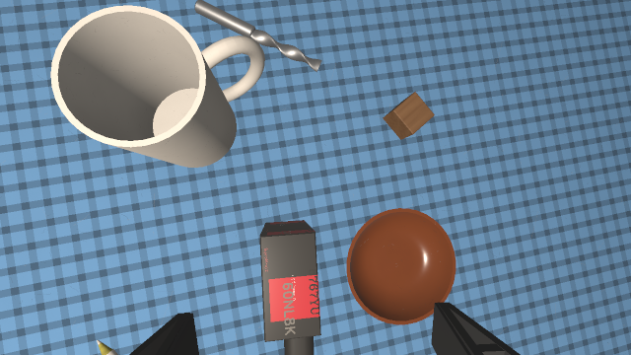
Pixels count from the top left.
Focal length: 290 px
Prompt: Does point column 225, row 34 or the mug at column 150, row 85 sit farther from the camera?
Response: point column 225, row 34

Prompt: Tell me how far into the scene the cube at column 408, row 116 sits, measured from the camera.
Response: about 0.246 metres

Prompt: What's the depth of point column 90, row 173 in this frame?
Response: about 0.237 metres

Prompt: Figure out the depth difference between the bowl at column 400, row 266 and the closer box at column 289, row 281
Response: about 0.089 metres

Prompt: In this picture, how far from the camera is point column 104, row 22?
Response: about 0.145 metres

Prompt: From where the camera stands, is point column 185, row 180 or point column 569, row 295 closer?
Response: point column 185, row 180

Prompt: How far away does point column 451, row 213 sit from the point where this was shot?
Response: about 0.274 metres

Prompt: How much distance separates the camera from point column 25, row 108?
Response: about 0.233 metres

